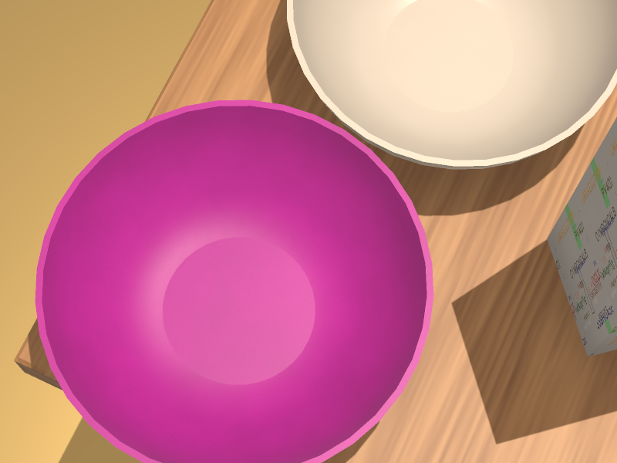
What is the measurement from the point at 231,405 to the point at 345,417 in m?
0.058

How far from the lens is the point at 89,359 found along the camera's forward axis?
23.96 inches

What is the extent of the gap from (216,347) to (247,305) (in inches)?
0.99

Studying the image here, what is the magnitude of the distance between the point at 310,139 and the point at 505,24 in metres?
0.131

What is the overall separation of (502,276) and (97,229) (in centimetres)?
19.4

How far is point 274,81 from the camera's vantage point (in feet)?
2.236

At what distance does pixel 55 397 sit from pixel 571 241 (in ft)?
3.112

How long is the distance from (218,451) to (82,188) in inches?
5.25

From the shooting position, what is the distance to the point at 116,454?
4.732ft

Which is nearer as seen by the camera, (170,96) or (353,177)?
(353,177)

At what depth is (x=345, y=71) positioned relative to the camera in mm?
669

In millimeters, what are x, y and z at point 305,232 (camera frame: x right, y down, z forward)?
(-1, 1, 649)

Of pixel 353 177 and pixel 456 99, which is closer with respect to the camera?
pixel 353 177

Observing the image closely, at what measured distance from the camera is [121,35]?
159.8cm

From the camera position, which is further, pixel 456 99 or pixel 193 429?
pixel 456 99

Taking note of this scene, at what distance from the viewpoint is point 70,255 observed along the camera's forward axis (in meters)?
0.615

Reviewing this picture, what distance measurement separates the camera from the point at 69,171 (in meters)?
1.543

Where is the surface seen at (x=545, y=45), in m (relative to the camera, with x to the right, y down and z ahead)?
(0.119, -0.093, 0.679)

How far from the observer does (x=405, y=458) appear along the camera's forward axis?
622mm

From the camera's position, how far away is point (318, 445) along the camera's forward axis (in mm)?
587

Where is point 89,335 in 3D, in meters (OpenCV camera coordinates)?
(-0.100, 0.047, 0.615)
